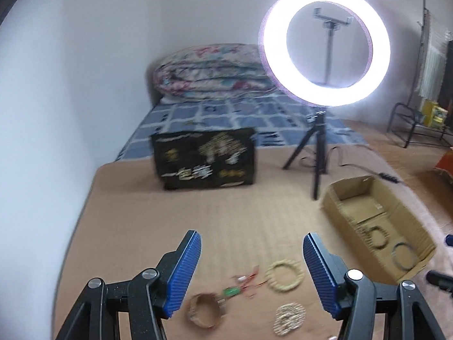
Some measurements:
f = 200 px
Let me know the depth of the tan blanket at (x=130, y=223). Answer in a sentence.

From the lens, the tan blanket at (x=130, y=223) is about 37.2 centimetres away.

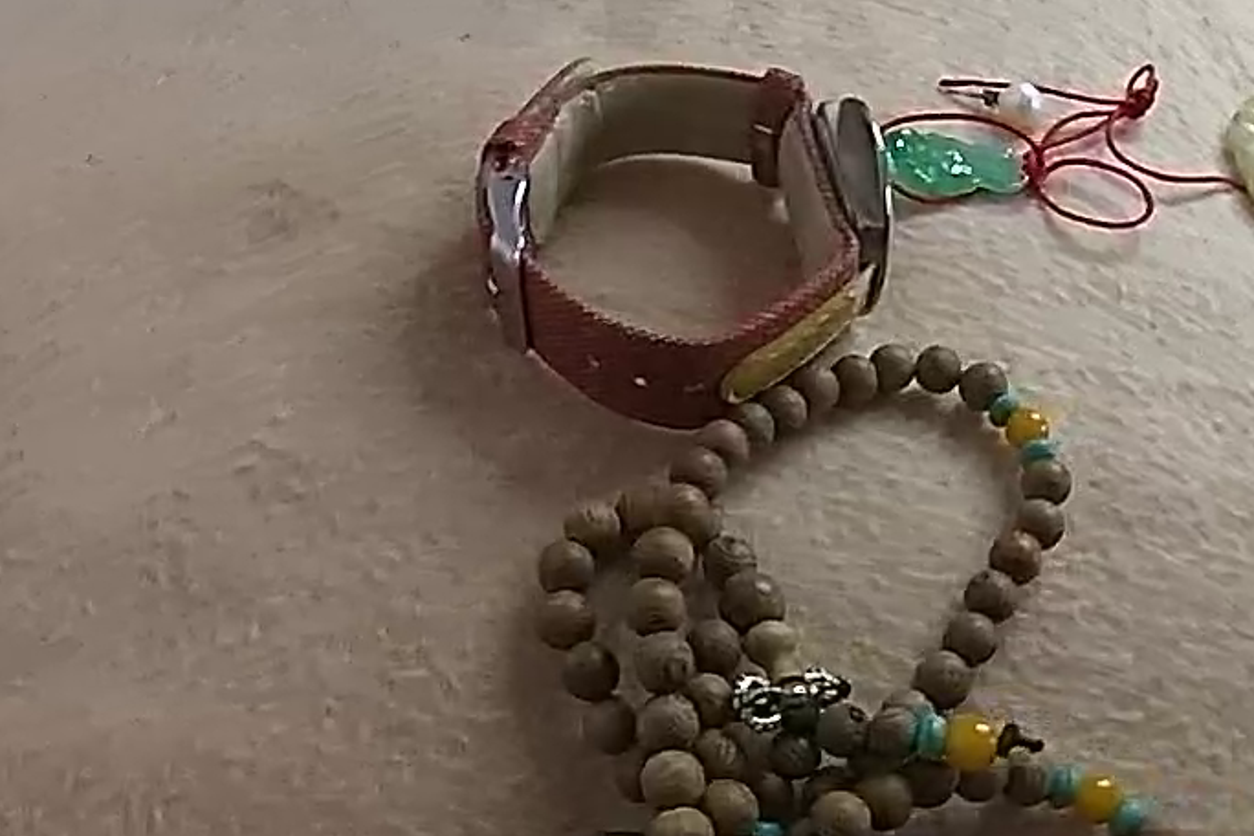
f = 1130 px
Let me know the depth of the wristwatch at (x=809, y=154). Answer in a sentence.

From the lens, the wristwatch at (x=809, y=154) is about 15.2 centimetres away.

